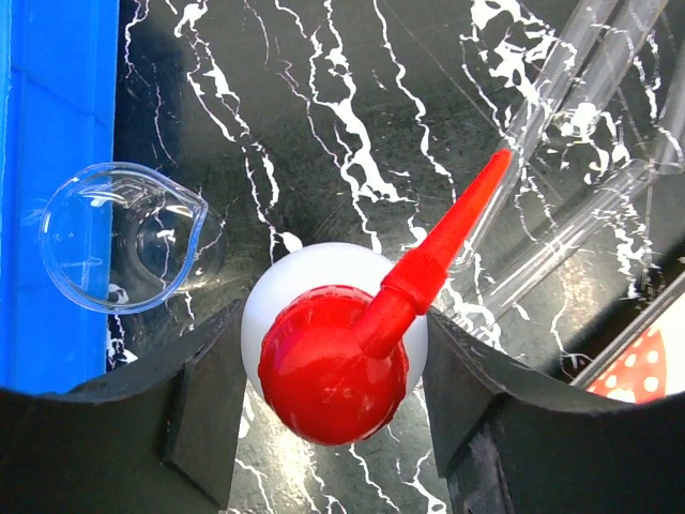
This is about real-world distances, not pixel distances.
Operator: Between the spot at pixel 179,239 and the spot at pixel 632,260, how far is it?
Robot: 10.1 inches
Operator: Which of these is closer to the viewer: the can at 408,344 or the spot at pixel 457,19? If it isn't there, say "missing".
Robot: missing
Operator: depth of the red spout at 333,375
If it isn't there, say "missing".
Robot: 3.4 inches
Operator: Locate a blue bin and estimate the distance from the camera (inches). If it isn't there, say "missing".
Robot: 52,162, 6.3 inches
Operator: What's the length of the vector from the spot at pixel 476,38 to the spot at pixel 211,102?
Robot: 6.0 inches
